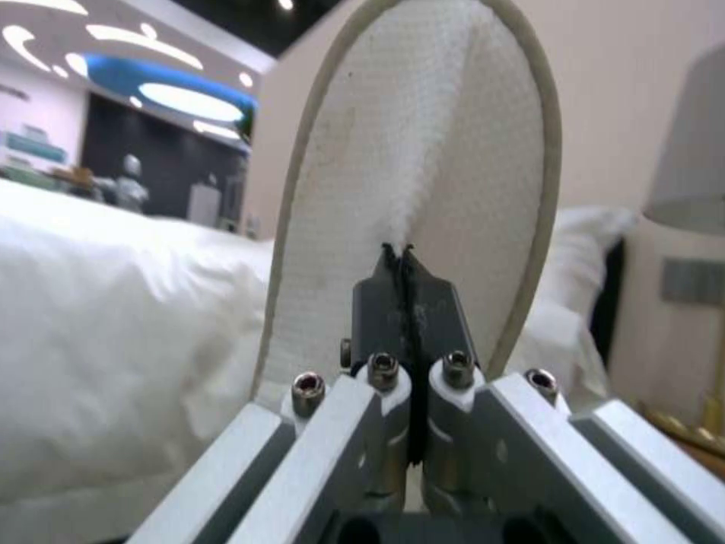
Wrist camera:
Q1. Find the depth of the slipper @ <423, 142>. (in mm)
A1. 142

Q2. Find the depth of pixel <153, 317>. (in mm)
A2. 374

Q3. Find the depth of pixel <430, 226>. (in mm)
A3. 147

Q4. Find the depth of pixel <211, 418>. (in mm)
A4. 402

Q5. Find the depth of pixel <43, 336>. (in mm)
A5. 322

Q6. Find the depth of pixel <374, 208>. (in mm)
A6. 150

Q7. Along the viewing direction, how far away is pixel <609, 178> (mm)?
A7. 1190

